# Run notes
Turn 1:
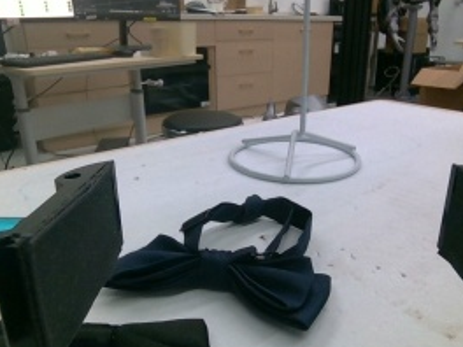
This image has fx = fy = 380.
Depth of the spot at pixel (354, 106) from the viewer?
Around 0.65 m.

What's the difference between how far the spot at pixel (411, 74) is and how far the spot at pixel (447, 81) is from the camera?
Close to 1.41 m.

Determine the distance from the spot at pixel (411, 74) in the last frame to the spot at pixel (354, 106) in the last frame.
Just about 3.24 m.

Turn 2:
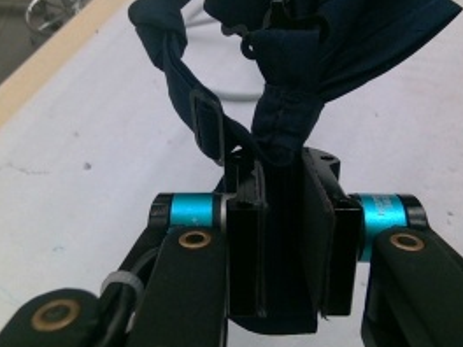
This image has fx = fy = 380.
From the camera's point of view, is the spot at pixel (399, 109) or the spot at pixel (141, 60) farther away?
Farther: the spot at pixel (141, 60)

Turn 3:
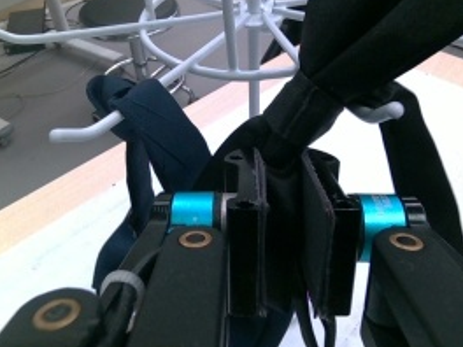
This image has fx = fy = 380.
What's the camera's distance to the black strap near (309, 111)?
Estimated at 0.09 m.

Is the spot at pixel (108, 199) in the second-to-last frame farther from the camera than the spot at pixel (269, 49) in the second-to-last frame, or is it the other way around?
The spot at pixel (108, 199) in the second-to-last frame is the more distant one.

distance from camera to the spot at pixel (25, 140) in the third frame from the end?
That's 1.65 m.

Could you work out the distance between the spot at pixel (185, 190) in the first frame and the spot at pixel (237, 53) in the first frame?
Around 2.85 m.

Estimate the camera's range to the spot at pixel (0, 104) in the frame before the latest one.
Somewhere near 0.34 m.

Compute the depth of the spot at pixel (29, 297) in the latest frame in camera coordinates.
Maybe 0.29 m.

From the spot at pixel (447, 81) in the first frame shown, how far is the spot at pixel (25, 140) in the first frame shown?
About 2.14 m, straight-line.

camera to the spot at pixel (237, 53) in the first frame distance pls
Approximately 3.00 m.

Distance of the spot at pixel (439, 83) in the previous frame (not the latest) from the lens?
Roughly 0.25 m.

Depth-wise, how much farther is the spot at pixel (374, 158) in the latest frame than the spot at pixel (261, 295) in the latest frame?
About 0.30 m.

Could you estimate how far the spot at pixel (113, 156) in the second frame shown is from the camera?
It's roughly 0.26 m from the lens.

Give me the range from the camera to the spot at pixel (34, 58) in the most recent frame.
1.82 m, roughly.

